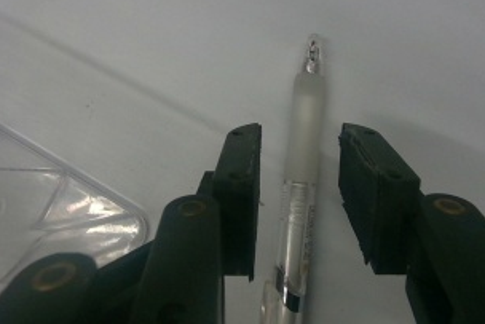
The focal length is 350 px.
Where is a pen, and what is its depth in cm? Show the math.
Location: (286, 286)
Opposite edges: (285, 178), (316, 183)
Apparent span = √((316 - 285)² + (183 - 178)²) = 31 px
Actual span ≈ 1.1 cm
Distance from the camera = focal length · actual span / apparent span = 350 · 1.1 / 31 = 12.4 cm
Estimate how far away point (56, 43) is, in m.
0.15
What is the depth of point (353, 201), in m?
0.09
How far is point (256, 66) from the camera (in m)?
0.13
